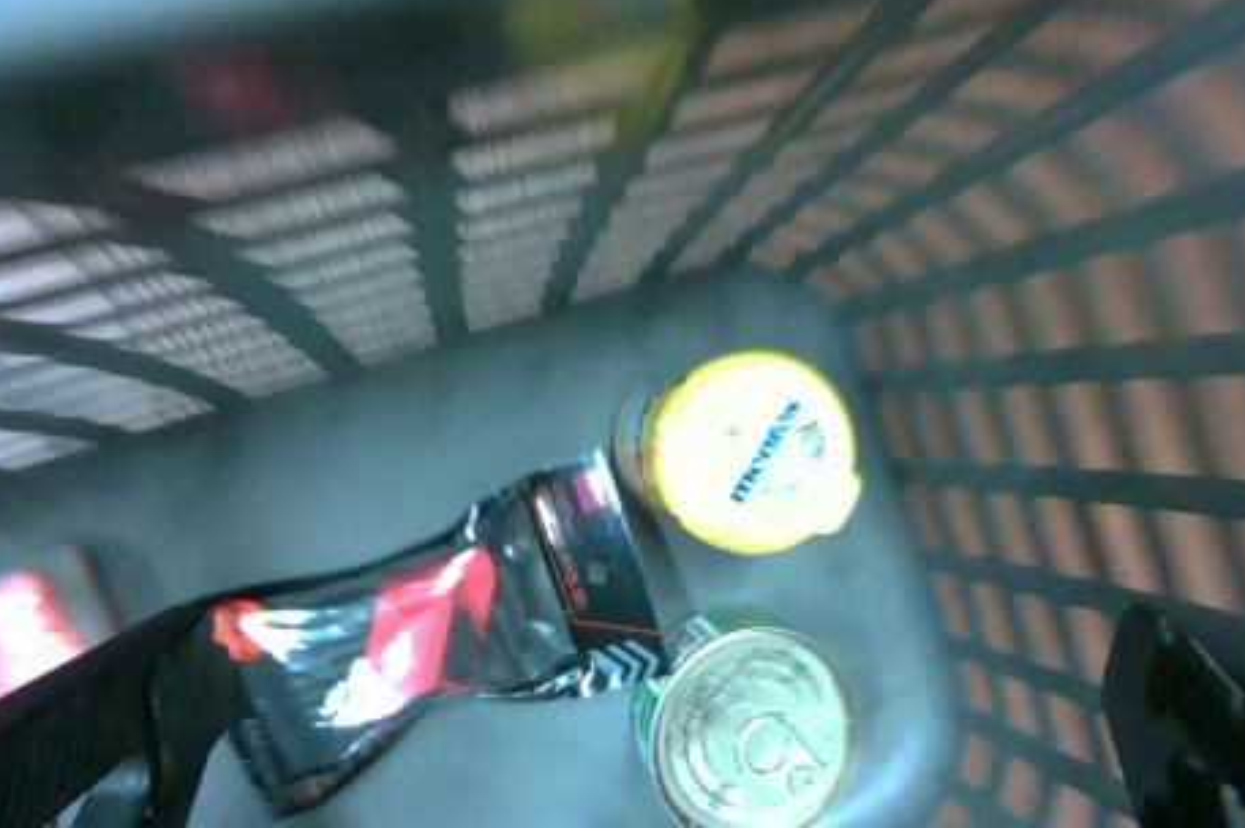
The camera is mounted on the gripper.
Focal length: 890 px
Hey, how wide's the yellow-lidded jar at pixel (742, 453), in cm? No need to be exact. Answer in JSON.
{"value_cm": 6}
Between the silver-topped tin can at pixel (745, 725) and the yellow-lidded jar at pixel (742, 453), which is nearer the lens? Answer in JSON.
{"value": "yellow-lidded jar"}
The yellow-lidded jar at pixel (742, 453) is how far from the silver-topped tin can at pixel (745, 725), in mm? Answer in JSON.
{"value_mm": 125}
